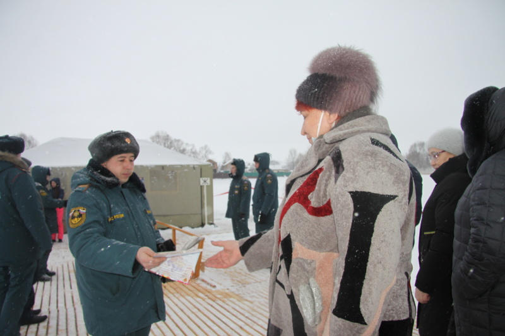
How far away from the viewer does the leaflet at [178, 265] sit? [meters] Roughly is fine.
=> 1.47 meters
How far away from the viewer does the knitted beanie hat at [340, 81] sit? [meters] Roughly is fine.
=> 1.13 meters
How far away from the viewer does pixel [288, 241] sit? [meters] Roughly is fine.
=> 1.12 meters
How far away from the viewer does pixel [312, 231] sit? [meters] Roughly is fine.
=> 1.05 meters
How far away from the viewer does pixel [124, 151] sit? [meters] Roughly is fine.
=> 1.80 meters
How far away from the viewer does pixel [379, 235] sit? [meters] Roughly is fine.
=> 0.90 meters
